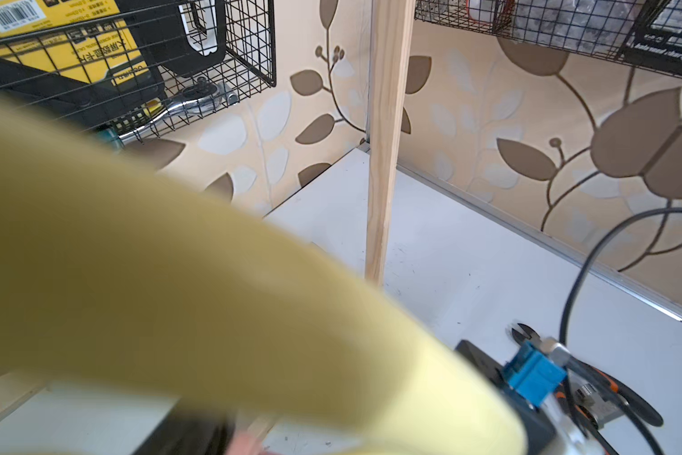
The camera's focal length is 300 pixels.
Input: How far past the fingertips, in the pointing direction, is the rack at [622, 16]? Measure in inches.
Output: Approximately 9.6 inches.
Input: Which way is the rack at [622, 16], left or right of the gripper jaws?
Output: For the rack at [622, 16], it's right.
